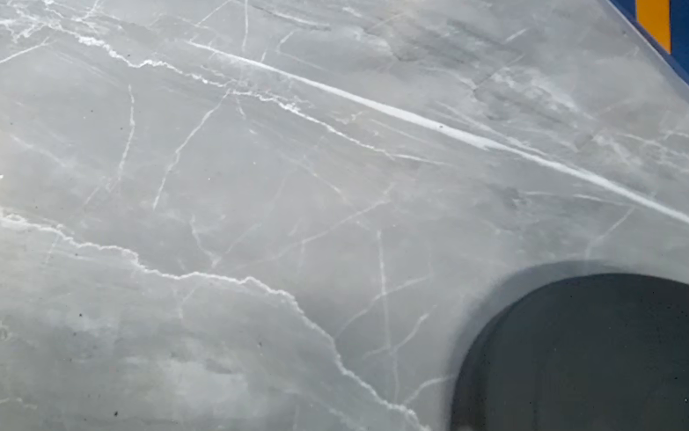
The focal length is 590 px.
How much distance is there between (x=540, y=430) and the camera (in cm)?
18.2

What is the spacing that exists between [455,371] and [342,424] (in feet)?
0.124

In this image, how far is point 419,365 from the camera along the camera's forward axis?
0.649ft

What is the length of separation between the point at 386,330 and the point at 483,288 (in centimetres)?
3.6

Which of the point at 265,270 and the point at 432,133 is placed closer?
the point at 265,270

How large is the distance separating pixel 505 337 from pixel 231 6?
0.551ft

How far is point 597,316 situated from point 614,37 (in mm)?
150

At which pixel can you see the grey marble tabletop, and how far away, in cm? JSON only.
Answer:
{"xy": [144, 161], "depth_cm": 20.9}

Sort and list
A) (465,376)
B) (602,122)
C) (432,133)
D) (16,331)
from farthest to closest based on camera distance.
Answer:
1. (602,122)
2. (432,133)
3. (465,376)
4. (16,331)

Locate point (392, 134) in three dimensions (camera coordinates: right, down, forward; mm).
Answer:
(16, -30, 247)

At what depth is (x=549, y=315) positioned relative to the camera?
20.3cm

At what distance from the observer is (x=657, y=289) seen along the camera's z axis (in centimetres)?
21.6

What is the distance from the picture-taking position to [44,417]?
0.157 metres

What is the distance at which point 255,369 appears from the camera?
0.182 m

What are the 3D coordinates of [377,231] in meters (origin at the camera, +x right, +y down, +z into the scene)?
(0.009, 0.004, 0.220)

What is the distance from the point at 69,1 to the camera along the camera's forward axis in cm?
24.4

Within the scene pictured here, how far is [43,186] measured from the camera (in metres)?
0.192
